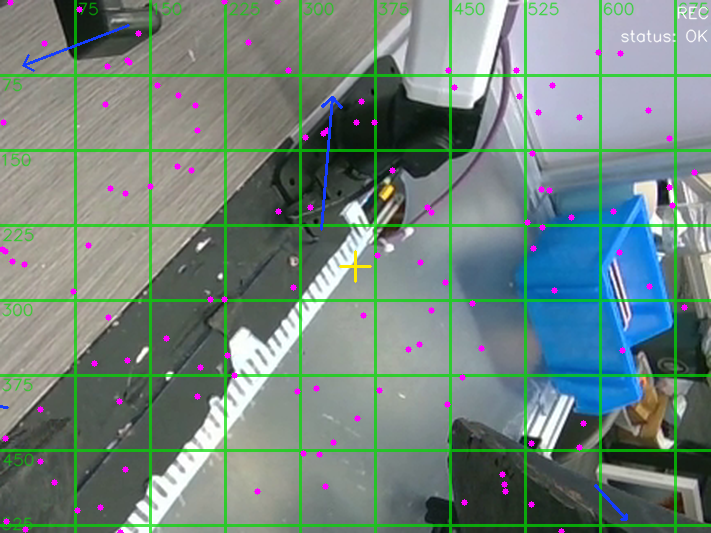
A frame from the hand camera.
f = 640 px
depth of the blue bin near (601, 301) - 720 mm.
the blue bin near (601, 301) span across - 187 mm.
